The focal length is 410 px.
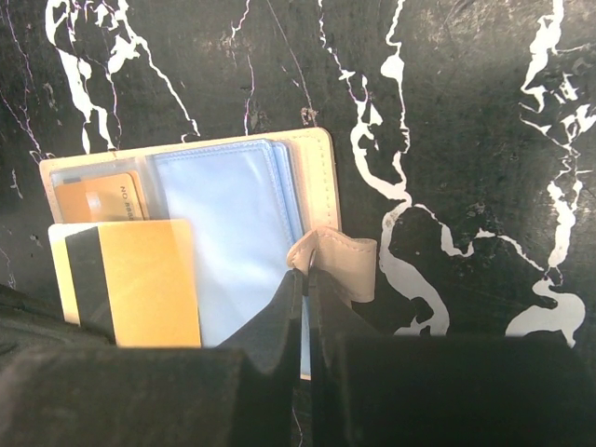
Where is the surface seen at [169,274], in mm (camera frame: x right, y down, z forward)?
(-55, 22, 174)

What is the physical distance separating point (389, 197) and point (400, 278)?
30 mm

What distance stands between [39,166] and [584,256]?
0.242 meters

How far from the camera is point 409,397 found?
0.030 m

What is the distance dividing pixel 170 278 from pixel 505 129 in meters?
0.139

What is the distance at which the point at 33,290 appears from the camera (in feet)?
0.835

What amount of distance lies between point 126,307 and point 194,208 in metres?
0.052

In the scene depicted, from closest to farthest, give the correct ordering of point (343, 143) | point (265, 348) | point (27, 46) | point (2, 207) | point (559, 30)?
point (265, 348), point (559, 30), point (343, 143), point (27, 46), point (2, 207)

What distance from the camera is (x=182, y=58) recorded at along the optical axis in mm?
154

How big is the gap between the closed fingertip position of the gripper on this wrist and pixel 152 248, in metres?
0.062

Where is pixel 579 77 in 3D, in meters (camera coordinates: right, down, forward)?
(0.073, -0.038, 0.102)

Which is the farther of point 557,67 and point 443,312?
point 443,312

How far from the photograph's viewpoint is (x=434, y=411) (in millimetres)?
29

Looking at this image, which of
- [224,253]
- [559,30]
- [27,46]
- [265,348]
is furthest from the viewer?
[27,46]

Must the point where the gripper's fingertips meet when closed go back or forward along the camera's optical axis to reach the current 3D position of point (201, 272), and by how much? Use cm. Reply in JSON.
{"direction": "forward", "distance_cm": 2.4}

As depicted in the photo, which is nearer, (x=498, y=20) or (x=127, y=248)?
(x=498, y=20)

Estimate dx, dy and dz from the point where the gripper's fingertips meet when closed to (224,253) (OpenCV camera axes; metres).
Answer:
(-0.027, -0.007, 0.015)

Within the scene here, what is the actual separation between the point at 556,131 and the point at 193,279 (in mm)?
143

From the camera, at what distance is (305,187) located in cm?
14.3

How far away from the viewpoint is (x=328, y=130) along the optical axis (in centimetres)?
13.7

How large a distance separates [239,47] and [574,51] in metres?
0.102

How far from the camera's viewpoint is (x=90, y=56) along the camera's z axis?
17.4 centimetres

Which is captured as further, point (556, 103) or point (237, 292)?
point (237, 292)

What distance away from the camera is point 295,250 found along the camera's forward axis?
5.69 inches

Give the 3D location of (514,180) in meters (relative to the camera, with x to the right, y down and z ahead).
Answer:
(0.064, -0.013, 0.116)

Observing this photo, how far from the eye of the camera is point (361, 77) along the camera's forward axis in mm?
127

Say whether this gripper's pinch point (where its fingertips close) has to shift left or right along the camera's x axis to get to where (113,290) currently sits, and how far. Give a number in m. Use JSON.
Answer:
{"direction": "left", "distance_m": 0.074}
